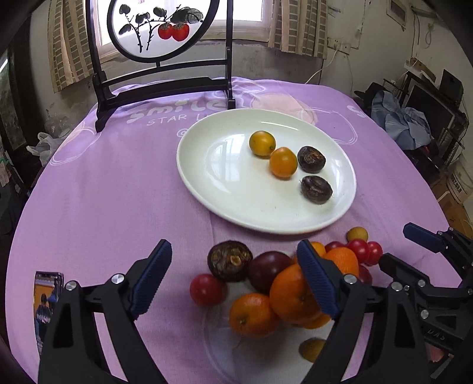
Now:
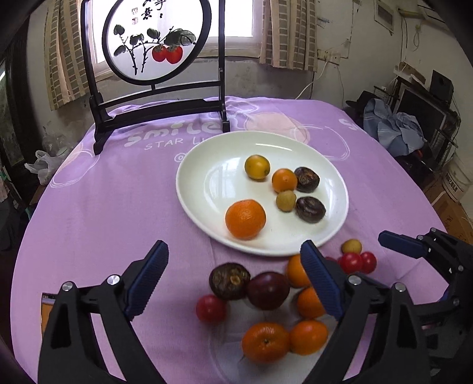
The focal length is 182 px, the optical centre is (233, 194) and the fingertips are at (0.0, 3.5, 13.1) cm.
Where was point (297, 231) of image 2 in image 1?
[302, 211]
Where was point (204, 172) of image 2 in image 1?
[207, 147]
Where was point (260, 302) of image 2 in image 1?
[262, 284]
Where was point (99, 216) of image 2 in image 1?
[97, 192]
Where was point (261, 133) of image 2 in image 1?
[267, 111]
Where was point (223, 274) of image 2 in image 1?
[222, 253]
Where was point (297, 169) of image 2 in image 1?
[303, 148]
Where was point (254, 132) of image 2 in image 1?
[260, 110]
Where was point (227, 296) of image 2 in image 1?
[225, 276]
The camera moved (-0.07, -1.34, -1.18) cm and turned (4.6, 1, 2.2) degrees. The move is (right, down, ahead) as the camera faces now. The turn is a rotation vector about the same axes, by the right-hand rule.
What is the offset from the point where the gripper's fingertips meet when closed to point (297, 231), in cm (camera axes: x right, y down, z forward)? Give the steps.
Match in image 1: (302, 211)
Lens distortion: small
Without the rotation = (302, 211) rotated by (-4.6, -1, -2.2) degrees = (300, 223)
Disparity in y = 223 - 231 = -8 px, too small to triangulate
Depth ≈ 21.8 cm
Right of the camera ≈ 8.1 cm
Down from the camera ≈ 4.7 cm
From the fingertips = (right, down, depth) - fingertips = (8.1, 4.7, 21.8) - (0.0, 3.5, 13.1) = (8.1, 1.2, 8.7) cm
Between the fingers? no
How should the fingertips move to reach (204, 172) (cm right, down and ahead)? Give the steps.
Match in image 1: (207, 147)
Lens distortion: small
Without the rotation = (207, 147) rotated by (-4.6, -1, -2.2) degrees = (203, 163)
Disparity in y = 163 - 172 = -9 px, too small to triangulate
Depth ≈ 28.4 cm
Right of the camera = (x - centre x) × depth / focal length = (204 - 233) × 28.4 / 182 = -4.5 cm
Down from the camera = (y - centre y) × depth / focal length = (172 - 194) × 28.4 / 182 = -3.4 cm
From the fingertips = (right, down, depth) - fingertips = (-4.5, -3.4, 28.4) - (0.0, 3.5, 13.1) = (-4.5, -6.9, 15.3) cm
Between the fingers? no
